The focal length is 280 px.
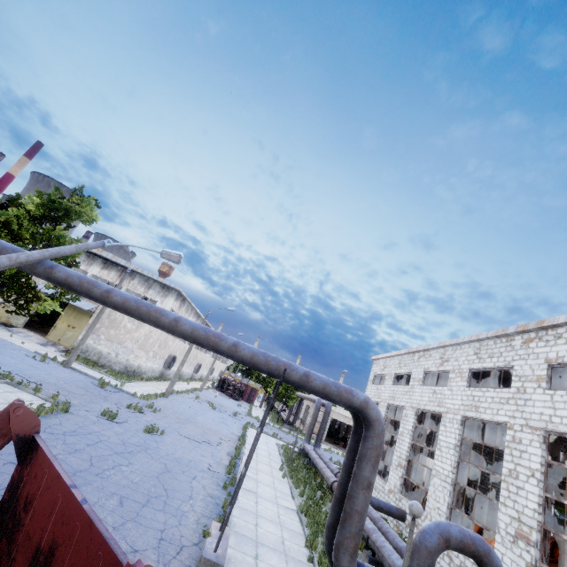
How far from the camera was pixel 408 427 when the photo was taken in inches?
749

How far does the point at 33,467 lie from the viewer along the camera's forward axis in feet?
11.4

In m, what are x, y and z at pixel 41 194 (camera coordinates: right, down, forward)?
(-12.27, -4.51, 14.35)

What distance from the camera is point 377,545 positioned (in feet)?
32.8

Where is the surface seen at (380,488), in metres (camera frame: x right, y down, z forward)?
(6.64, 14.03, 19.39)

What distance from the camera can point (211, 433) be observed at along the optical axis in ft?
67.5

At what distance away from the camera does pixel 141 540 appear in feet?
23.2

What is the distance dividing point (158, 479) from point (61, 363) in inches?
668

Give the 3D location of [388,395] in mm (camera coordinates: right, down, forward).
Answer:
(8760, 9352, 23656)

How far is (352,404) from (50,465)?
6.69 m

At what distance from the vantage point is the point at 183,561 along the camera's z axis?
7008 millimetres

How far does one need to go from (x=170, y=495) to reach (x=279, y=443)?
20563 millimetres

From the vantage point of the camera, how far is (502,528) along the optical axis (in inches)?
417

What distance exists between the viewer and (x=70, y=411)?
13.5 m

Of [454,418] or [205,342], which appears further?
[454,418]

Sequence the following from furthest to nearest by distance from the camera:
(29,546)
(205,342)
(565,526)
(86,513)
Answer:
(565,526) > (205,342) > (29,546) > (86,513)

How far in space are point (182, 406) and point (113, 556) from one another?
26.4 metres

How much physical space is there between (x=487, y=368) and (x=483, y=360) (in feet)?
1.76

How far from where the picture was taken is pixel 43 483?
3.24 m

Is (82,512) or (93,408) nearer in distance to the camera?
(82,512)

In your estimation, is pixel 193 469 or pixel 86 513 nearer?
pixel 86 513

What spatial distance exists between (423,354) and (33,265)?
22.4 m

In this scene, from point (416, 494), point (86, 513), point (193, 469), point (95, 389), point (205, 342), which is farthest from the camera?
point (416, 494)
